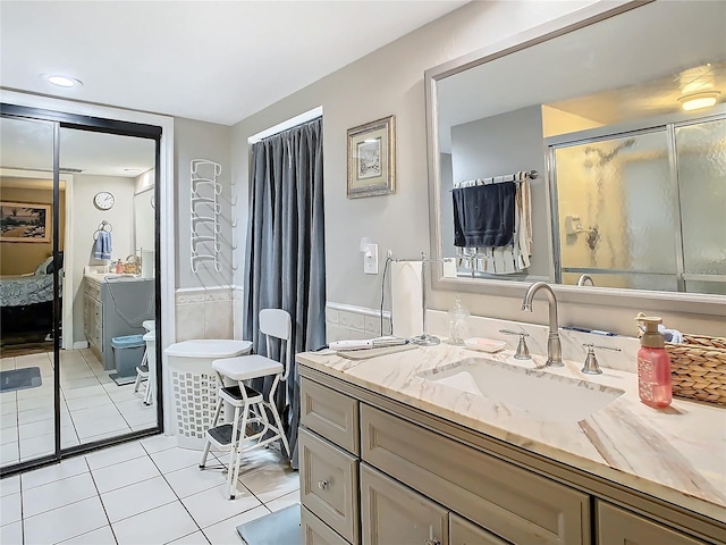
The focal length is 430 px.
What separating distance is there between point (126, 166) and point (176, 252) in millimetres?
673

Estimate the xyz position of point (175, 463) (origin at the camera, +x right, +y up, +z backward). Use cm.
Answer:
(-114, -116, -263)

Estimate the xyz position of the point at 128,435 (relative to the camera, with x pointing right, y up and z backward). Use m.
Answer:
(-1.61, -1.12, -2.98)

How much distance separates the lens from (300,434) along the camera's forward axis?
153cm

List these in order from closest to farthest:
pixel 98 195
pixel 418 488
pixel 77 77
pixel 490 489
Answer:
pixel 490 489 < pixel 418 488 < pixel 77 77 < pixel 98 195

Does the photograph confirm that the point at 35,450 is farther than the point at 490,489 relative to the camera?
Yes

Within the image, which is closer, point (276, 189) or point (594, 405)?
point (594, 405)

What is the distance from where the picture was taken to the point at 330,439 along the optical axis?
4.55ft

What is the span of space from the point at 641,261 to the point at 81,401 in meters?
3.31

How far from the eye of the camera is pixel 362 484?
4.15 ft

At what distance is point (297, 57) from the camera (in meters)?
2.12

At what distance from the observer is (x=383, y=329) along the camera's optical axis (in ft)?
6.71

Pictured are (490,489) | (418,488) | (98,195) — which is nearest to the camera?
(490,489)

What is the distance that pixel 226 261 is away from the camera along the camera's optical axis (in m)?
3.31

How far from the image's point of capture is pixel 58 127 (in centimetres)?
269

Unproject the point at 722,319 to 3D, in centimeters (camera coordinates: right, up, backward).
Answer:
(92, -12, -111)

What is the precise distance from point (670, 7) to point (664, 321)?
86 cm

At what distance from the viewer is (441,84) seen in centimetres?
175

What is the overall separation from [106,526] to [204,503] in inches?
17.1

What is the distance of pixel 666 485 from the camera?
676mm

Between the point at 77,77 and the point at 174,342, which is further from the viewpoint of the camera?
the point at 174,342

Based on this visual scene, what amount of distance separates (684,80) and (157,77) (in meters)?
2.37

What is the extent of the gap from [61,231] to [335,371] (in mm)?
2351
